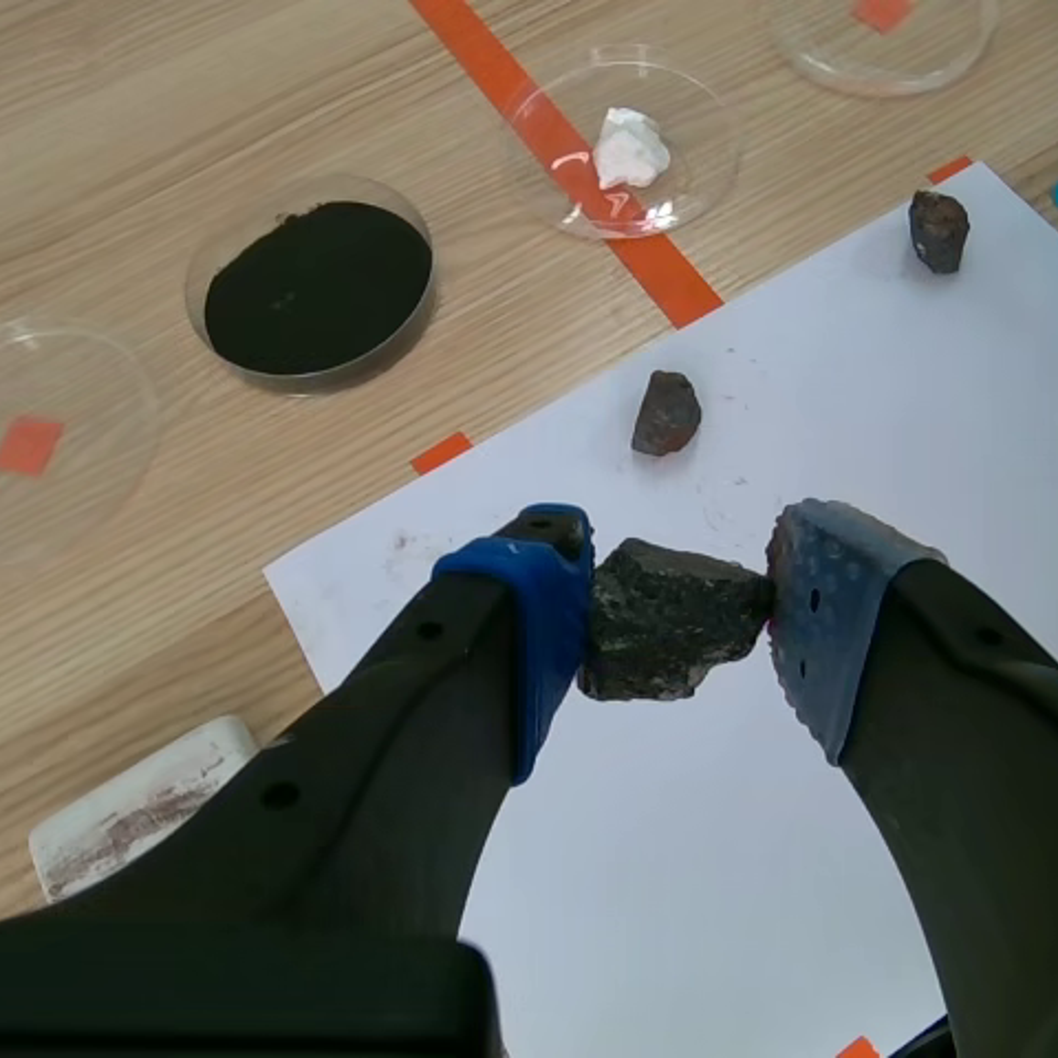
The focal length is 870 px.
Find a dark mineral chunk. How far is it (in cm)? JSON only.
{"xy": [673, 611], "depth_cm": 14.0}
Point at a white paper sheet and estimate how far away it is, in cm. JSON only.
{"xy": [688, 893], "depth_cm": 22.9}
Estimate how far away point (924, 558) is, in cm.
11.6
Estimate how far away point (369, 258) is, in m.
0.313
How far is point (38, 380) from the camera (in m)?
0.302
